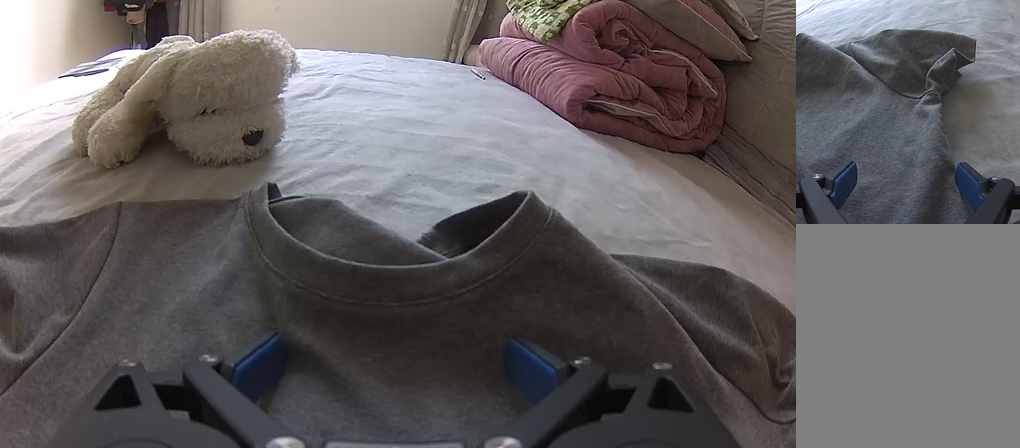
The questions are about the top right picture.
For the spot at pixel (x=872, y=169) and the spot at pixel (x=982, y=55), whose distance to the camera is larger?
spot at pixel (x=982, y=55)
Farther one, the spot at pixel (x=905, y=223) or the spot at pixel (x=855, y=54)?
spot at pixel (x=855, y=54)
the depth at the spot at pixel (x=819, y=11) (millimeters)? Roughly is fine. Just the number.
633
